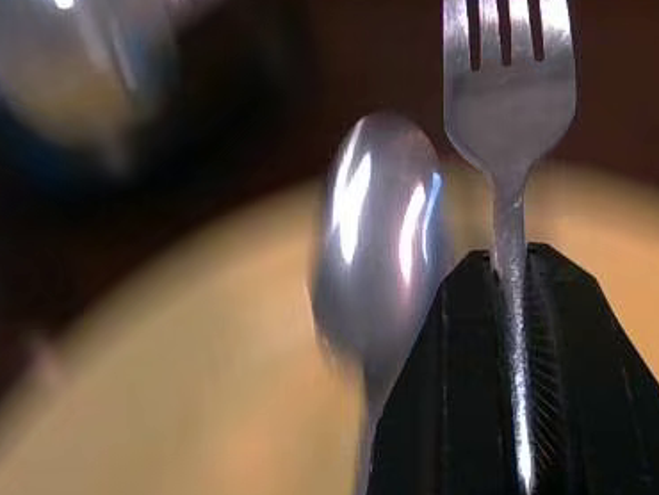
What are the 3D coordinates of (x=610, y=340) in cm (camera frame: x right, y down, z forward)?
(3.1, 1.0, 7.8)

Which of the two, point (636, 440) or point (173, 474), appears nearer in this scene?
point (636, 440)

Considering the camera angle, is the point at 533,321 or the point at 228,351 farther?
the point at 228,351

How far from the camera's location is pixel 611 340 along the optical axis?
0.078 m

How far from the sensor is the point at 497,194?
110mm

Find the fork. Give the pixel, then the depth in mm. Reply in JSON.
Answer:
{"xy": [508, 72], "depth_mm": 122}

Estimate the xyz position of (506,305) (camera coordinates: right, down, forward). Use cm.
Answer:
(2.3, 0.7, 9.2)

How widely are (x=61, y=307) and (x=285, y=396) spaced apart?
0.265 ft

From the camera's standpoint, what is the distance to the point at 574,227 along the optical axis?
0.594ft

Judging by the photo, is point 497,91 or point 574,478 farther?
point 497,91

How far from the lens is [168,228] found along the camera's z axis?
23.1 centimetres

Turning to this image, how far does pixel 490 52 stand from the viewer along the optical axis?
126 mm

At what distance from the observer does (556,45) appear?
4.78 inches

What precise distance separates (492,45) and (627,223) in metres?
0.077

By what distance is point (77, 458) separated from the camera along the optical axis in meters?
0.178

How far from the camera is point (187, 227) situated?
9.07 inches

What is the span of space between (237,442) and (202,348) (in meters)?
0.026
